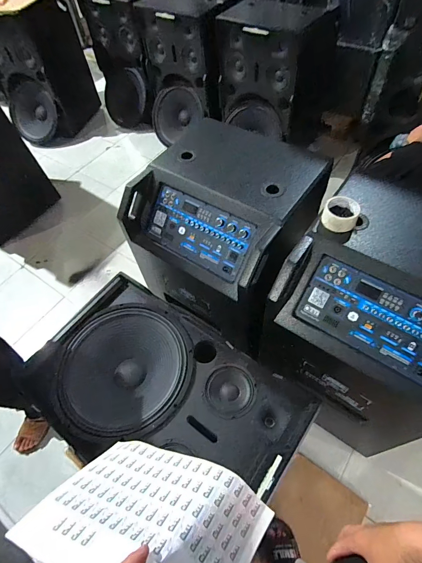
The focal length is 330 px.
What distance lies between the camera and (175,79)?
87.85 inches

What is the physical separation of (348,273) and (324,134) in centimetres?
190.8

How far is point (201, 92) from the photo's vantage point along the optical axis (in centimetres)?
218.5

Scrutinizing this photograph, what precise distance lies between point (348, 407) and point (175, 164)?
969 mm

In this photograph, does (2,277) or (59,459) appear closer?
(59,459)

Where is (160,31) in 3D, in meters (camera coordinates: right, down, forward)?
(-0.312, -1.547, 2.018)

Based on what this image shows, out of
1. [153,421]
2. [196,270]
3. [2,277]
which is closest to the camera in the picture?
[153,421]

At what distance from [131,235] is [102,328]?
0.35 m

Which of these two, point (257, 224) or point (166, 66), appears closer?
point (257, 224)

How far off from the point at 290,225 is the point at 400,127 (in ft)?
3.16

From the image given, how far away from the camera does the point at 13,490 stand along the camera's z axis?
4.395 ft

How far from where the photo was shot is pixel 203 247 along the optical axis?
1041mm

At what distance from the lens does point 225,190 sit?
101.3 centimetres

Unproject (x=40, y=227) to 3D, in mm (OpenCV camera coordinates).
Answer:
(-1106, -351, 2114)

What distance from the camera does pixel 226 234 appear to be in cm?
99.4

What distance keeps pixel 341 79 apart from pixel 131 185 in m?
1.81

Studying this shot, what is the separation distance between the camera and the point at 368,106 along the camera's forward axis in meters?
2.13

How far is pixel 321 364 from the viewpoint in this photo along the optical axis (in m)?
1.01

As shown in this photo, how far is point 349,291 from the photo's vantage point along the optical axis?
857mm

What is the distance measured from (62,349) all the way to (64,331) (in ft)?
0.21

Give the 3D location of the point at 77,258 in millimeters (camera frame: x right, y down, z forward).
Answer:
(-818, -140, 1993)

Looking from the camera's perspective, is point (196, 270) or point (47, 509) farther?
point (196, 270)

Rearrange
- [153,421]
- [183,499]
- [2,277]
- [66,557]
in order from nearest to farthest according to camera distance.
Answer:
[66,557]
[183,499]
[153,421]
[2,277]
